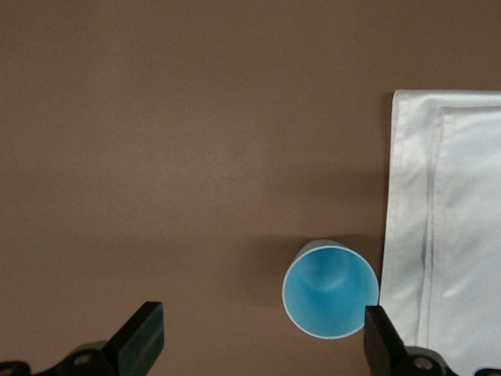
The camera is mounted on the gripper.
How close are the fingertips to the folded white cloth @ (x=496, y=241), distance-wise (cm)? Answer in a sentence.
That's about 28.8 cm.
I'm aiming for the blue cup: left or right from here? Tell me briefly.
The blue cup? right.
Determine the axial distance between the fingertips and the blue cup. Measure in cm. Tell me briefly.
About 18.3 cm, forward only.
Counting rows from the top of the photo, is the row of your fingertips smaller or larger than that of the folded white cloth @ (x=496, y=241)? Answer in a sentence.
The row number is larger for the fingertips.
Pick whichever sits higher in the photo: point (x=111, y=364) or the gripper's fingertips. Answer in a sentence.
The gripper's fingertips are higher in the photo.
